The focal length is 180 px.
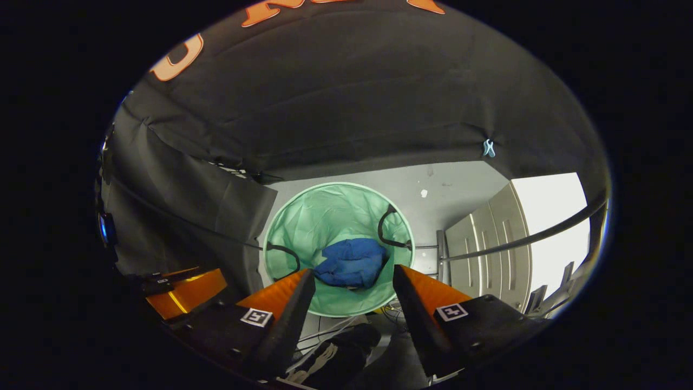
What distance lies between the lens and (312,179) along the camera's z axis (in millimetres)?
1105

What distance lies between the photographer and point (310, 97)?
53.1 centimetres

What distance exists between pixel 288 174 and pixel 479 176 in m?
1.277

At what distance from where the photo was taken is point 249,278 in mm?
730

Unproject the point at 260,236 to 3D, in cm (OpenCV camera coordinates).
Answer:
(-55.4, 27.0, 97.7)

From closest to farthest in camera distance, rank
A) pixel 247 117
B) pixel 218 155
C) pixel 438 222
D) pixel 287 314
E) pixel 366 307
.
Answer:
pixel 287 314 < pixel 366 307 < pixel 247 117 < pixel 218 155 < pixel 438 222

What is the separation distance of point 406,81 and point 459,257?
0.780 meters

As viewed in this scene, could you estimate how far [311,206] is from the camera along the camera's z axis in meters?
0.522

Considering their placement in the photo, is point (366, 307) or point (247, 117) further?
point (247, 117)

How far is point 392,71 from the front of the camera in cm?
43.7

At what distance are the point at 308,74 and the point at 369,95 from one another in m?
0.249

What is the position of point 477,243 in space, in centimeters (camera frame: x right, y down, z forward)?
(44.5, 17.1, 45.4)

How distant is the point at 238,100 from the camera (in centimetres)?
45.6

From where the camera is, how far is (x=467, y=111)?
23.92 inches

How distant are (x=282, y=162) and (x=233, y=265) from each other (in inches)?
26.39

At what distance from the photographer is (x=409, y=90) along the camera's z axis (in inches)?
20.67

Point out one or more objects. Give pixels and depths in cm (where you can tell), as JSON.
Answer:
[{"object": "round green laundry hamper", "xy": [319, 208], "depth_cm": 54.7}, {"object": "thin rail", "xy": [538, 237]}, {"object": "crumpled blue knit garment", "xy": [352, 263]}]

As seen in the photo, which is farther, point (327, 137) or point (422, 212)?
point (422, 212)
